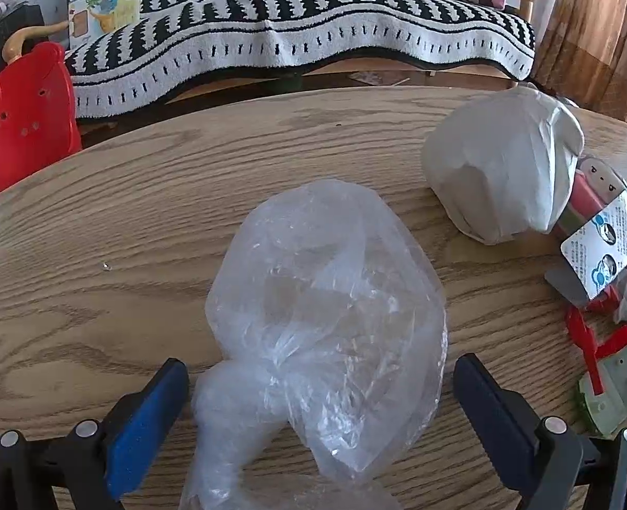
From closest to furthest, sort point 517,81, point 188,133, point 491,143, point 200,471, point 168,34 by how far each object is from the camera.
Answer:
point 200,471 → point 491,143 → point 188,133 → point 168,34 → point 517,81

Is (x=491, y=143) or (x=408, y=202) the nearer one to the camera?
(x=491, y=143)

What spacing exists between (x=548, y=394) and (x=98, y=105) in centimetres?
90.7

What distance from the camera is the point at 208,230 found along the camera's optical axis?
0.517 ft

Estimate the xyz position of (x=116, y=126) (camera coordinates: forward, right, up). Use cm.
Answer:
(65.7, -49.8, 33.0)

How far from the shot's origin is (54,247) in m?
0.157

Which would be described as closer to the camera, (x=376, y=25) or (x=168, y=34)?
(x=168, y=34)

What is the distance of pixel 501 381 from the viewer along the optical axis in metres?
0.105

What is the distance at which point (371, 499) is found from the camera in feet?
0.262

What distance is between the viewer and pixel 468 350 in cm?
11.4

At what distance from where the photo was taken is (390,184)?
0.176m

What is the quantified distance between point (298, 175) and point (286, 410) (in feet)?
0.439

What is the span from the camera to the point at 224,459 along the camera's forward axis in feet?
0.259

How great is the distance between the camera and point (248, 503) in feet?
0.250

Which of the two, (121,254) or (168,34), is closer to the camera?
(121,254)

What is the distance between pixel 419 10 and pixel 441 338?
35.28 inches

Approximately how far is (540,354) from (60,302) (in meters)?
0.237

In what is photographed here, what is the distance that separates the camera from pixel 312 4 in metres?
0.605

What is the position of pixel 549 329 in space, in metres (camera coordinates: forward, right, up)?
(0.117, 0.110, -0.033)

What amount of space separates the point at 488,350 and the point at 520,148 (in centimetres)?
8.2

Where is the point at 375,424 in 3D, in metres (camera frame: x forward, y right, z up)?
(0.084, 0.018, -0.050)

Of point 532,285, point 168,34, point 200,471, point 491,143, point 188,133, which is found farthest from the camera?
point 168,34

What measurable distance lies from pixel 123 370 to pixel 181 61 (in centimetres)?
73.6
